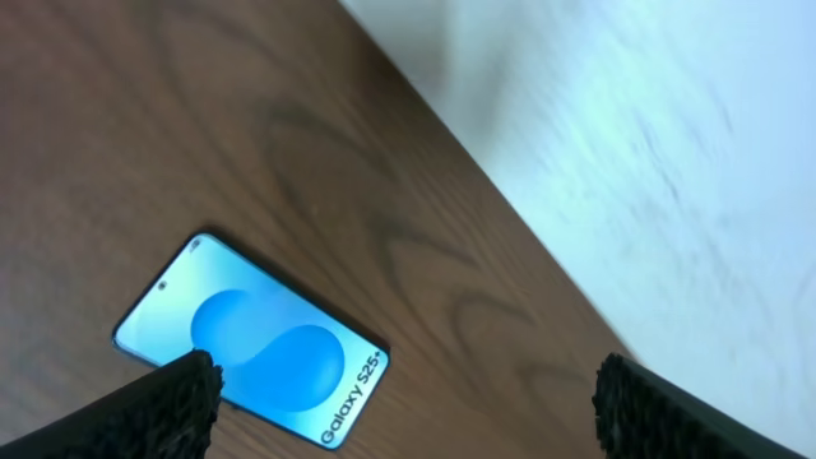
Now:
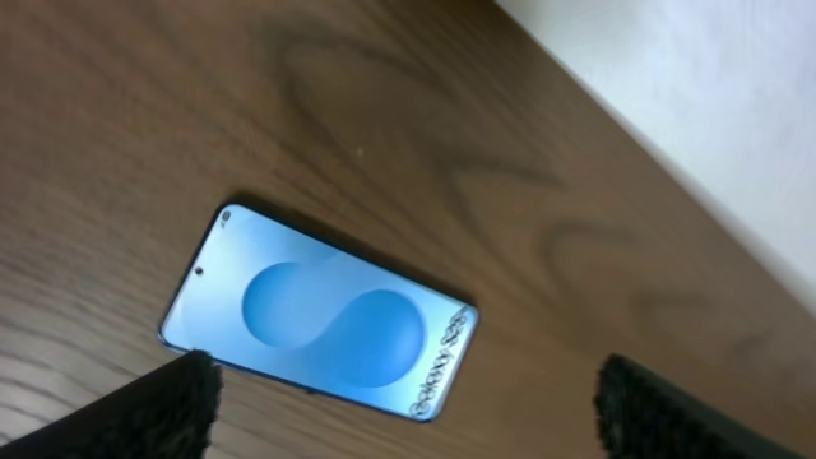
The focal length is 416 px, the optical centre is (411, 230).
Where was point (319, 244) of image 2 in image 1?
[268, 279]
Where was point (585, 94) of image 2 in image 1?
[498, 195]
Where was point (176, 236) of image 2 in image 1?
[147, 253]
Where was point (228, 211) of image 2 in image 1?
[199, 239]
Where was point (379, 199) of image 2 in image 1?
[324, 250]
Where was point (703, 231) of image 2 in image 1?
[580, 317]
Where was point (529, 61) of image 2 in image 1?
[458, 163]
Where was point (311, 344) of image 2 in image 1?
[245, 364]
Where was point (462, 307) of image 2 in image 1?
[376, 351]
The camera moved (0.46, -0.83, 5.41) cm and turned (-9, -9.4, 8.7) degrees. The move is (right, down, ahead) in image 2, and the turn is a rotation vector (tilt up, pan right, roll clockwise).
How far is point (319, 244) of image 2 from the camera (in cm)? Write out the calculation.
Same point in image 1: (268, 279)
Lens distortion: small
With the camera's turn undone = (268, 279) rotated by (9, 9.4, -8.7) degrees = (345, 228)
Parallax in x = 345 - 319 = 26 px
Pixels from centre = 345 - 411 = -66 px
Depth = (focal length · move right - pixels from centre · move ahead) / parallax = (416 · 0.46 - (-66) · 5.41) / 26 = (191.36 - (-357.06)) / 26 = 548.42 / 26 = 21.1 cm
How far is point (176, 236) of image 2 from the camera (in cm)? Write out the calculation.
Same point in image 1: (147, 253)
Lens distortion: small
With the camera's turn undone = (147, 253) rotated by (9, 9.4, -8.7) degrees = (236, 220)
Parallax in x = 236 - 176 = 60 px
Pixels from centre = 236 - 411 = -175 px
Depth = (focal length · move right - pixels from centre · move ahead) / parallax = (416 · 0.46 - (-175) · 5.41) / 60 = (191.36 - (-946.75)) / 60 = 1138.11 / 60 = 19.0 cm
